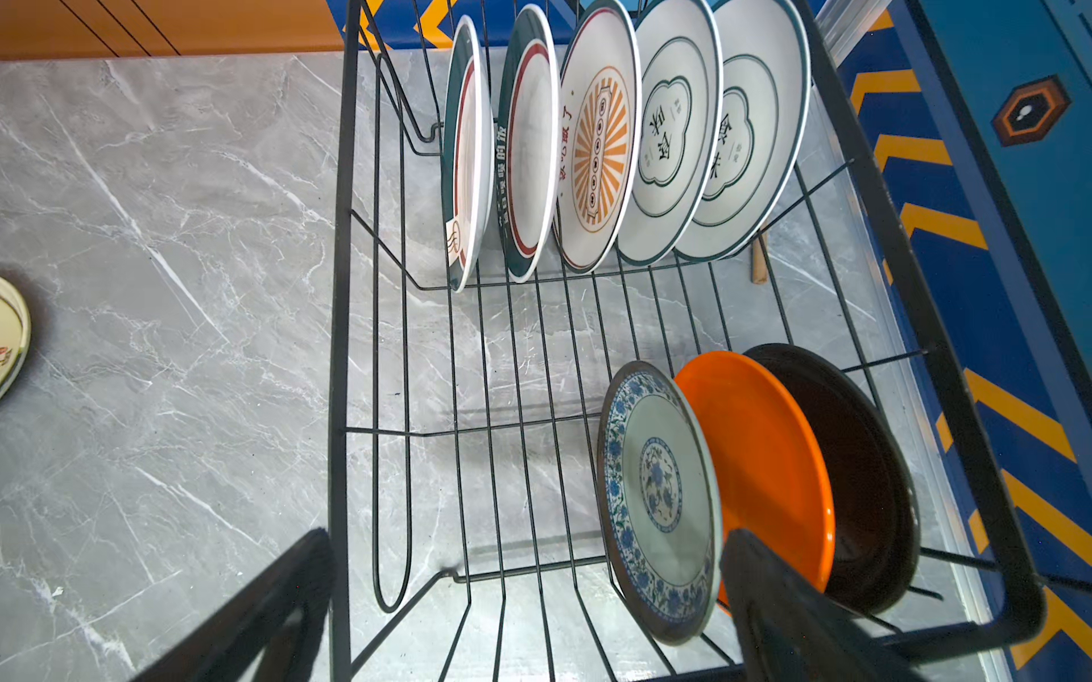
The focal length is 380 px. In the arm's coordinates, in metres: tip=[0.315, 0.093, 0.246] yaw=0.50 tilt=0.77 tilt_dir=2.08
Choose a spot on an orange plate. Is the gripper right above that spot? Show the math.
Orange plate: pixel (764, 448)
Going straight down, the gripper lands at: (531, 485)
Offset right in the image ~ 0.141 m
Offset up in the image ~ 0.025 m
Image right, in the arm's axes = (cos(yaw), sin(yaw)) = (cos(0.50), sin(0.50)) = (0.878, 0.479)
Image up, in the arm's axes = (-sin(yaw), cos(yaw)) = (-0.479, 0.878)
Move = offset right * image right + offset up * image up = 0.141 * (0.878, 0.479) + 0.025 * (-0.479, 0.878) = (0.112, 0.089) m
Target = tip + move = (0.315, 0.093) + (0.112, 0.089) = (0.427, 0.182) m
Length of the move = sqrt(0.112**2 + 0.089**2) = 0.143 m
Lined up (within 0.02 m)? 0.143 >= 0.02, so no
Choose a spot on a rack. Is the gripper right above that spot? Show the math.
Rack: pixel (475, 427)
Going straight down, the gripper lands at: (531, 485)
Offset right in the image ~ -0.048 m
Offset up in the image ~ 0.045 m
Image right, in the arm's axes = (cos(yaw), sin(yaw)) = (cos(0.50), sin(0.50)) = (0.878, 0.479)
Image up, in the arm's axes = (-sin(yaw), cos(yaw)) = (-0.479, 0.878)
Move = offset right * image right + offset up * image up = -0.048 * (0.878, 0.479) + 0.045 * (-0.479, 0.878) = (-0.064, 0.017) m
Target = tip + move = (0.315, 0.093) + (-0.064, 0.017) = (0.251, 0.110) m
Length of the move = sqrt((-0.064)**2 + 0.017**2) = 0.066 m
Lined up (within 0.02 m)? 0.066 >= 0.02, so no
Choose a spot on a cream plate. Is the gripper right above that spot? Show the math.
Cream plate: pixel (768, 65)
Going straight down, the gripper lands at: (531, 485)
Offset right in the image ~ 0.160 m
Offset up in the image ~ 0.255 m
Image right, in the arm's axes = (cos(yaw), sin(yaw)) = (cos(0.50), sin(0.50)) = (0.878, 0.479)
Image up, in the arm's axes = (-sin(yaw), cos(yaw)) = (-0.479, 0.878)
Move = offset right * image right + offset up * image up = 0.160 * (0.878, 0.479) + 0.255 * (-0.479, 0.878) = (0.018, 0.301) m
Target = tip + move = (0.315, 0.093) + (0.018, 0.301) = (0.333, 0.394) m
Length of the move = sqrt(0.018**2 + 0.301**2) = 0.302 m
Lined up (within 0.02 m)? 0.302 >= 0.02, so no
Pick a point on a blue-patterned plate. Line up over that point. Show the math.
Blue-patterned plate: pixel (657, 493)
Going straight down, the gripper lands at: (531, 485)
Offset right in the image ~ 0.085 m
Offset up in the image ~ -0.001 m
Image right, in the arm's axes = (cos(yaw), sin(yaw)) = (cos(0.50), sin(0.50)) = (0.878, 0.479)
Image up, in the arm's axes = (-sin(yaw), cos(yaw)) = (-0.479, 0.878)
Move = offset right * image right + offset up * image up = 0.085 * (0.878, 0.479) + (-0.001) * (-0.479, 0.878) = (0.075, 0.040) m
Target = tip + move = (0.315, 0.093) + (0.075, 0.040) = (0.390, 0.133) m
Length of the move = sqrt(0.075**2 + 0.040**2) = 0.085 m
Lined up before moving (within 0.02 m)? 0.085 >= 0.02, so no
